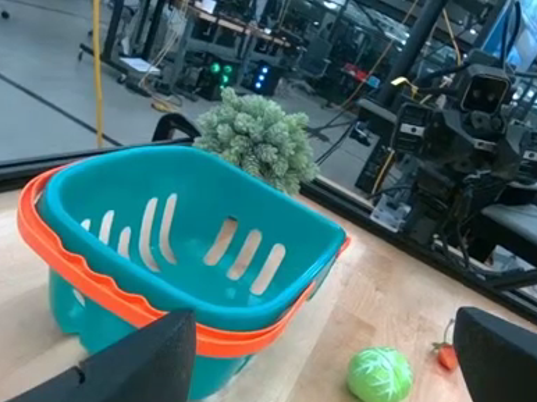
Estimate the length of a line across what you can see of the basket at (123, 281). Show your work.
Physical size: about 16.4 cm
Opposite edges: (28, 185), (284, 328)
Size in the image = sqrt((284 - 28)^2 + (328 - 185)^2) = 293 px
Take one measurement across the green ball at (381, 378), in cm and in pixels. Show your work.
Physical size: about 4.8 cm
Opposite edges: (348, 378), (411, 378)
Size in the image = 411 - 348 = 63 px
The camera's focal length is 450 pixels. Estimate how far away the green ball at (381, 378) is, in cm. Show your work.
Depth = focal length * physical size / size in the image = 450 * 4.8 / 63 = 34.3 cm
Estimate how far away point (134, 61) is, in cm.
400.9
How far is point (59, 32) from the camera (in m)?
4.336
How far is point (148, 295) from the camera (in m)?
0.221
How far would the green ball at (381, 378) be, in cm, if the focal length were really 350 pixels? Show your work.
Depth = focal length * physical size / size in the image = 350 * 4.8 / 63 = 26.7 cm
